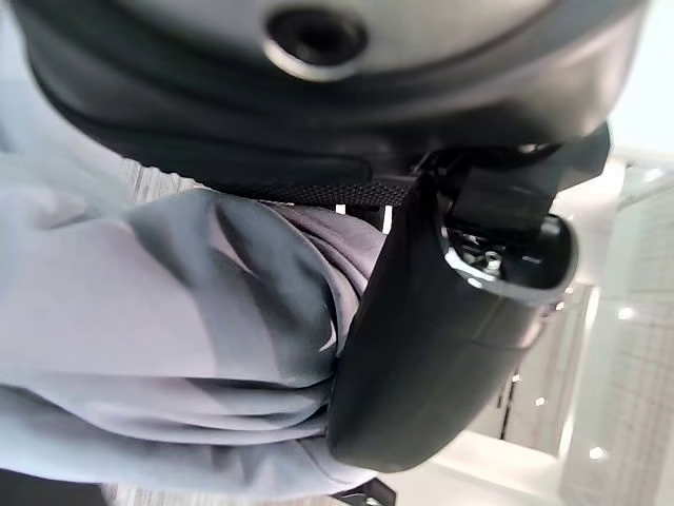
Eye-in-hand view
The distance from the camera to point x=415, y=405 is 7.8 cm.
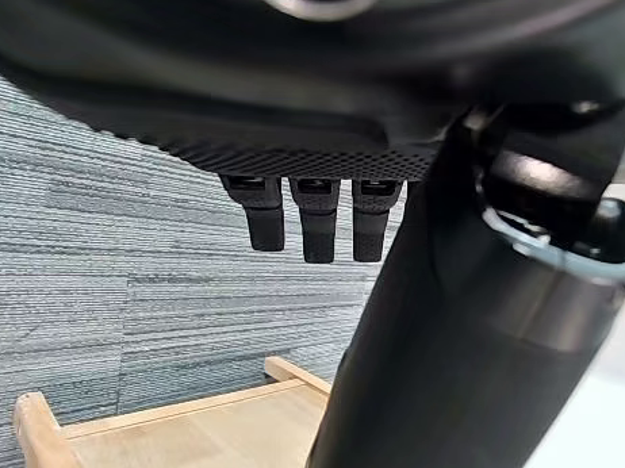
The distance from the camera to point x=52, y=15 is 5.2 cm.
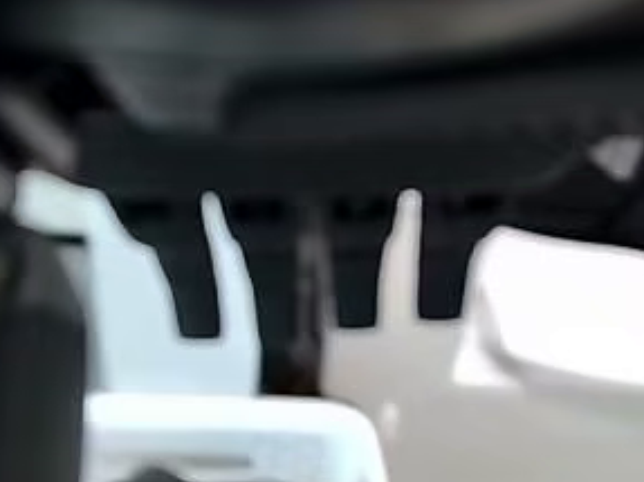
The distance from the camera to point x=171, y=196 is 9.1 cm.
